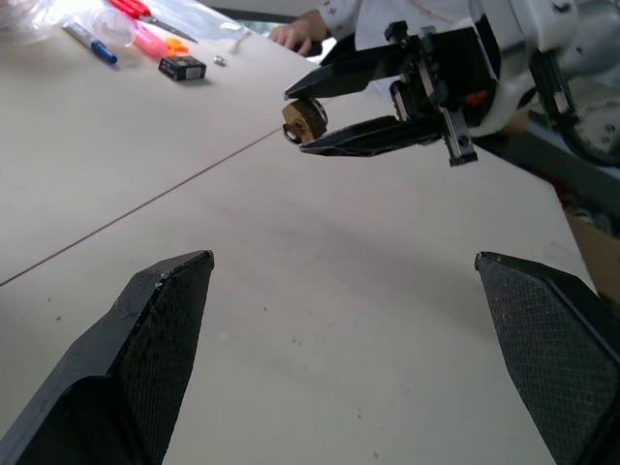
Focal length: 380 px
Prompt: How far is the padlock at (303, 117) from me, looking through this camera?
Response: Approximately 216 millimeters.

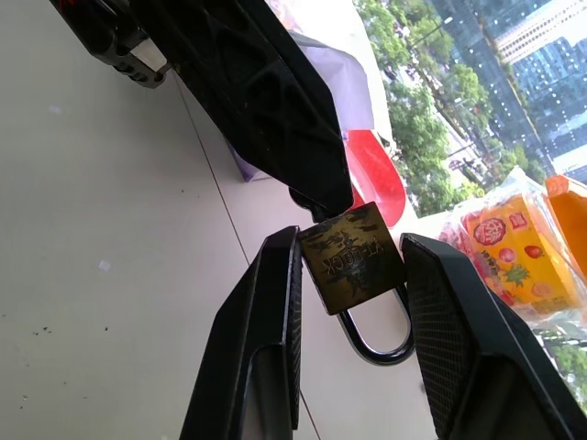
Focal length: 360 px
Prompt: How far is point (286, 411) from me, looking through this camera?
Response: Approximately 66 millimeters.

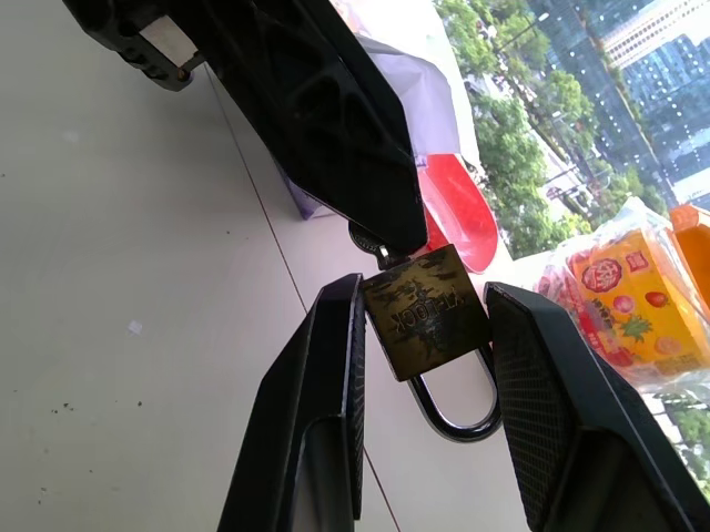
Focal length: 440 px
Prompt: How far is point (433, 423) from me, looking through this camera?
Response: Approximately 106 millimeters.

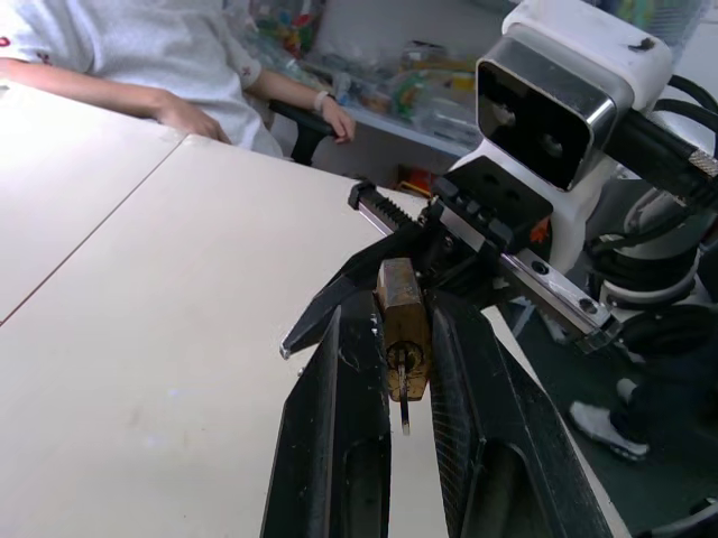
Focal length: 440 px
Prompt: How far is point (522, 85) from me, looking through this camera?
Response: Approximately 121 millimeters.

